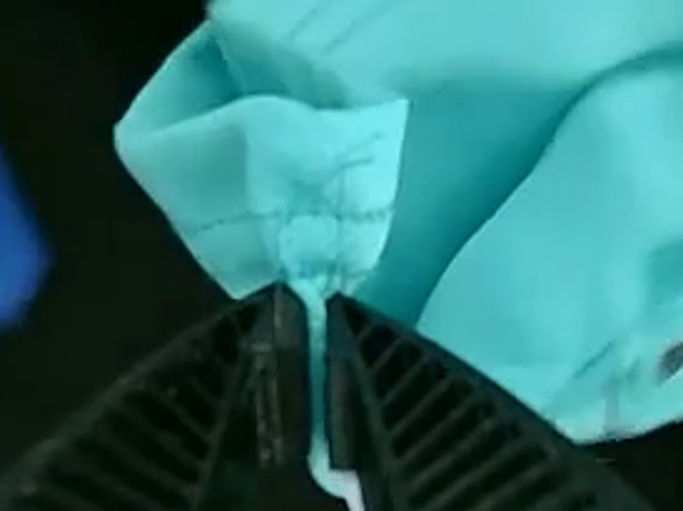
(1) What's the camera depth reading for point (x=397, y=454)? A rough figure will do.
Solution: 0.11 metres
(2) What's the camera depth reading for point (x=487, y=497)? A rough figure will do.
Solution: 0.10 metres
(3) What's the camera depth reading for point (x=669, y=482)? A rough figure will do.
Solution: 0.28 metres
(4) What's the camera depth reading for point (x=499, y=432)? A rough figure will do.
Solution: 0.11 metres
